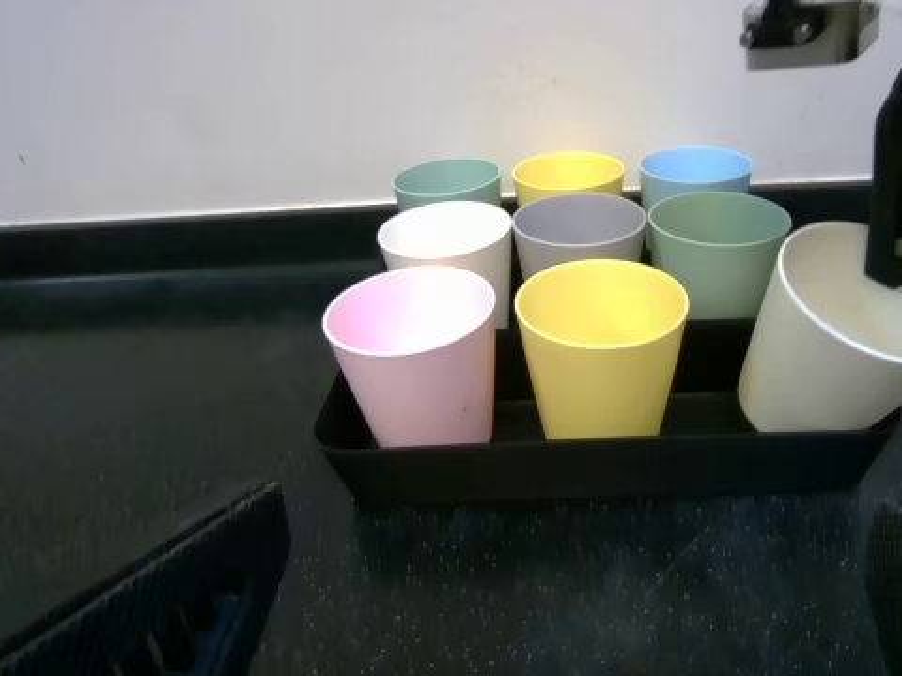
Which horizontal direction in the camera image points from the yellow cup at pixel (600, 308) toward the pale pink cup at pixel (408, 322): right or left?
(A) left
(B) right
A
If an outpainting tool extended the scene outward past the grey cup at pixel (583, 226), away from the pale pink cup at pixel (408, 322), which border would grow, left or right?
(A) left
(B) right
B
Using clock directions with 12 straight ahead, is the yellow cup at pixel (600, 308) nearer 9 o'clock or 3 o'clock for someone behind the camera facing the same way?
(A) 3 o'clock
(B) 9 o'clock
A
